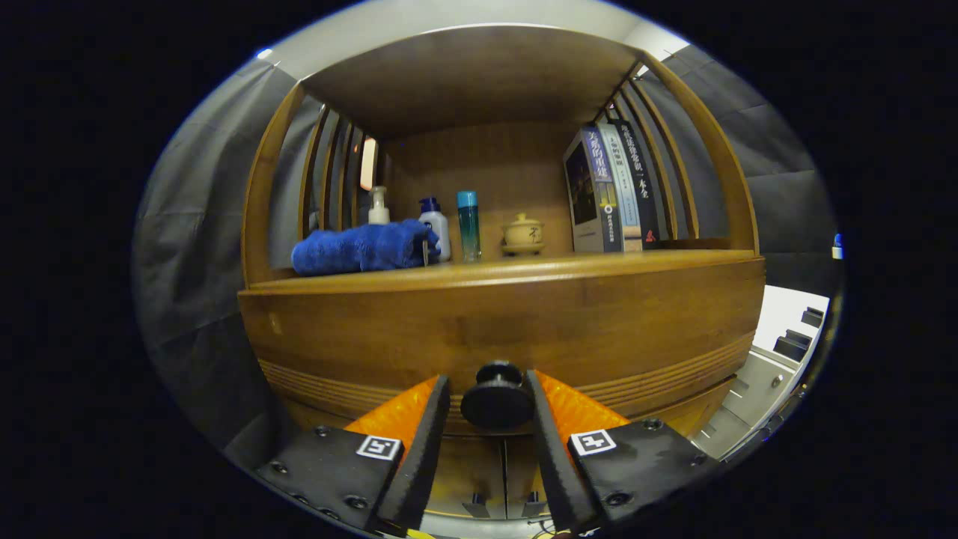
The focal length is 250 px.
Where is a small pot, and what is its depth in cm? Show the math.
Location: (524, 230)
Edge pixels: (504, 231), (542, 227)
Apparent size = sqrt((542 - 504)^2 + (231 - 227)^2) = 38 px
Physical size: about 7.1 cm
Distance from the camera = focal length * physical size / apparent size = 250 * 7.1 / 38 = 46.7 cm
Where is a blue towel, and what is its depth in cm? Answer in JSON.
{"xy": [370, 248], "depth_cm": 24.6}
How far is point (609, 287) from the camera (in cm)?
15.2
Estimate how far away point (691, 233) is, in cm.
24.2
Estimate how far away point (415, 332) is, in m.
0.168
